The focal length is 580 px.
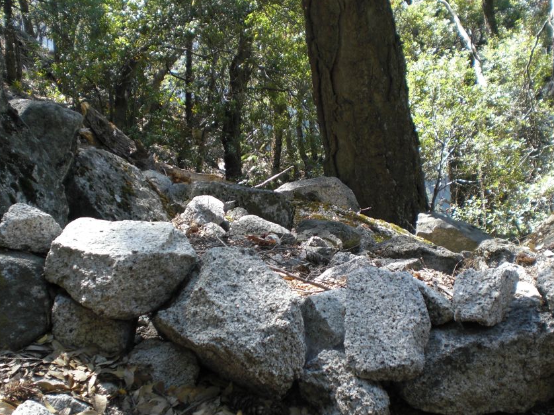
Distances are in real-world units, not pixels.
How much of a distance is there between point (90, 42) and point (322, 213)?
605cm

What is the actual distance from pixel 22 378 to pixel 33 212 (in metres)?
0.62

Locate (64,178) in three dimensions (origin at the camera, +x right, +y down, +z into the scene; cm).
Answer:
(-108, -15, 301)

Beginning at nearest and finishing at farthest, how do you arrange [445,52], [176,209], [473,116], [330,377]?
[330,377], [176,209], [473,116], [445,52]

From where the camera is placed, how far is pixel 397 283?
2.08 m

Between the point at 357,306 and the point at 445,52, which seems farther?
the point at 445,52

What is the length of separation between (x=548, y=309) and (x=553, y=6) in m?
8.70

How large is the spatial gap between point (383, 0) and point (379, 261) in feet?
10.4

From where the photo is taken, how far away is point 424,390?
6.55ft

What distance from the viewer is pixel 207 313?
1.94m

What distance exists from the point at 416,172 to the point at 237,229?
2.86 m

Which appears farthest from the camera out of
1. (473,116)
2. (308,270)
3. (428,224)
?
(473,116)

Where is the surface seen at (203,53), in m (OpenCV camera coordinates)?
(-1.21, -2.56, 9.78)

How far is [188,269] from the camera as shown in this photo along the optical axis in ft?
6.87

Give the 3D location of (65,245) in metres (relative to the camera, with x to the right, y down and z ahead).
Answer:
(-0.74, 0.13, 2.06)

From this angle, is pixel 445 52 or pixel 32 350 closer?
pixel 32 350

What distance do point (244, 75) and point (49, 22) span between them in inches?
129

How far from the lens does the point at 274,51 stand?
9.59 m

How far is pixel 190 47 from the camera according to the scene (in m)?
9.48

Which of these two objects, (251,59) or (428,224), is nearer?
(428,224)

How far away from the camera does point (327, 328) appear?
81.4 inches

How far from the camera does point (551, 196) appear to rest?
32.6 ft

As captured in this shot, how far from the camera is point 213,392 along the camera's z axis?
2035 millimetres
